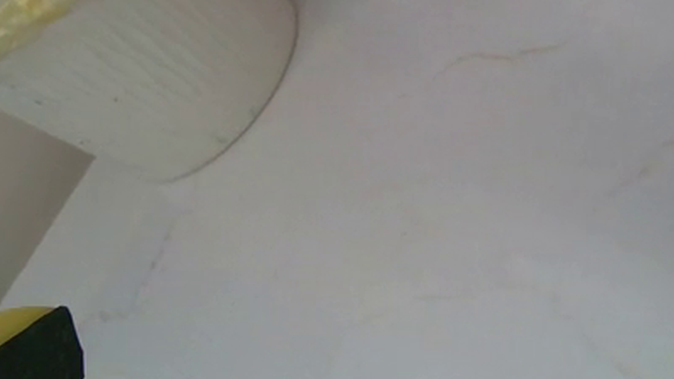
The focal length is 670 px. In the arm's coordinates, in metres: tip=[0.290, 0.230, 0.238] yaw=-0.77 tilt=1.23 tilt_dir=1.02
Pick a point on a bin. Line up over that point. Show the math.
Bin: pixel (144, 63)
Spot straight below the gripper: below the picture
Error right in the picture ≈ -0.287 m
Error up in the picture ≈ 0.293 m
Picture right, in the arm's axes = (cos(yaw), sin(yaw)) = (cos(-0.77), sin(-0.77)) = (0.718, -0.696)
Picture up, in the arm's axes = (-sin(yaw), cos(yaw)) = (0.696, 0.718)
Move = error right × picture right + error up × picture up = -0.287 × (0.718, -0.696) + 0.293 × (0.696, 0.718) = (-0.002, 0.410) m
New position = tip + move = (0.290, 0.230) + (-0.002, 0.410) = (0.288, 0.640) m
Length of the move = √((-0.002)² + 0.410²) = 0.410 m
Lined up to begin with (within 0.02 m)? 0.410 ≥ 0.02, so no
